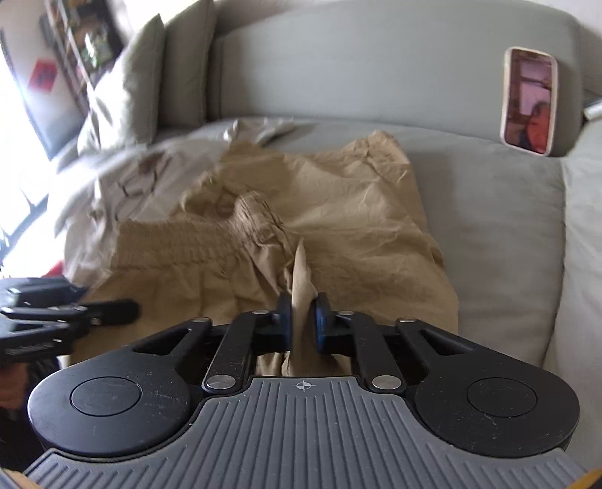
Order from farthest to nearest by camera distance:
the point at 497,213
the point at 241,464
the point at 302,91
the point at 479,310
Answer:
1. the point at 302,91
2. the point at 497,213
3. the point at 479,310
4. the point at 241,464

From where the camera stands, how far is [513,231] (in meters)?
0.213

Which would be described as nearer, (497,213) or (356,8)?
(497,213)

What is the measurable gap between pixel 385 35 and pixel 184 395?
568mm

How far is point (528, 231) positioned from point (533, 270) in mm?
48

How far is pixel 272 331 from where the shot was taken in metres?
0.090

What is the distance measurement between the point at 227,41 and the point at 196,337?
0.872 meters

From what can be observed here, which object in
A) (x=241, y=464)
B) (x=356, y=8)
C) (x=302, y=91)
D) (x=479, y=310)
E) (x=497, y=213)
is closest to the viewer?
(x=241, y=464)

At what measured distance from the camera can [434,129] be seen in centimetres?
40.0

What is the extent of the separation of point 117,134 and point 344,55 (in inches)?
31.74

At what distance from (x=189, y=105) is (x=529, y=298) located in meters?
0.887

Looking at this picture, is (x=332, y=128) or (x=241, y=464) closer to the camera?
(x=241, y=464)

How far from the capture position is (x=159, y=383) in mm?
54

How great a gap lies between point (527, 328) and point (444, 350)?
14.5 centimetres

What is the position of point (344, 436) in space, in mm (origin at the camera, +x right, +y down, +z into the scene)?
(7, 36, 43)

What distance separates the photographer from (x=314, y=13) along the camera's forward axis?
476 millimetres

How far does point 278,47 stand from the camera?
558mm

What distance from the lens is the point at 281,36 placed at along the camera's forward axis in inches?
21.43

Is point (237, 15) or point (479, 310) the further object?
point (237, 15)

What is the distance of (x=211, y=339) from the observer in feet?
0.268

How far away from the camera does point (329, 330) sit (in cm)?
9.2

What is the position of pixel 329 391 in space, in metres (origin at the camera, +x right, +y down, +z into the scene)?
(0.005, 0.033, 0.057)

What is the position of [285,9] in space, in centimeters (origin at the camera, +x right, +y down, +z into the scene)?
(-5.1, -58.6, 52.3)
